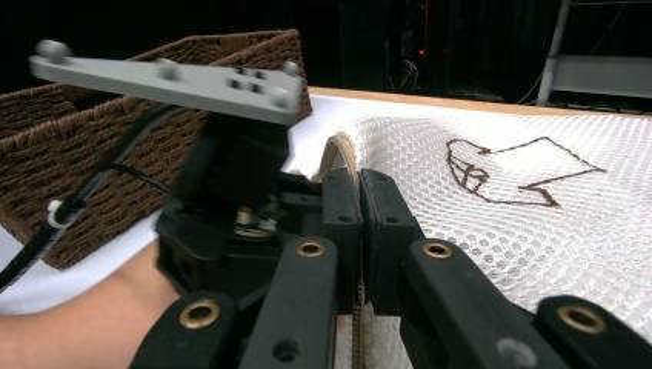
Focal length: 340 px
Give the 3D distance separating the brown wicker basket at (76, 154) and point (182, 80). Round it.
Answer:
The 3D distance between the brown wicker basket at (76, 154) and point (182, 80) comes to 25 cm.
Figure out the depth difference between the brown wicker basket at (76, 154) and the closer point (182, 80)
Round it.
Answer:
Seen from the camera, the brown wicker basket at (76, 154) lies further off than point (182, 80) by about 18 cm.
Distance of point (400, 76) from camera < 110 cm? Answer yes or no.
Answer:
no
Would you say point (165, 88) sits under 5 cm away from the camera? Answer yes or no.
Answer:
no
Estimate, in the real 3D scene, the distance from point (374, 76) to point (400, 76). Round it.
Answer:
The segment joining point (374, 76) and point (400, 76) has a length of 30 cm.
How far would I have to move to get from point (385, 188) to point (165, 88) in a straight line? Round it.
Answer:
A straight line from point (385, 188) to point (165, 88) would be 7 cm long.
